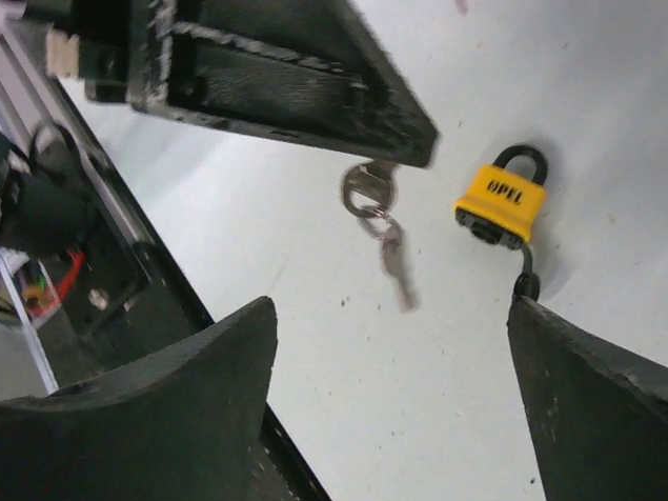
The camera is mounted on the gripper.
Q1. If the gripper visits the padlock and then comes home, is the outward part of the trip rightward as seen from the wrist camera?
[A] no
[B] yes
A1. B

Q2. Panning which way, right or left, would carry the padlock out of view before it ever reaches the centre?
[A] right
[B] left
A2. B

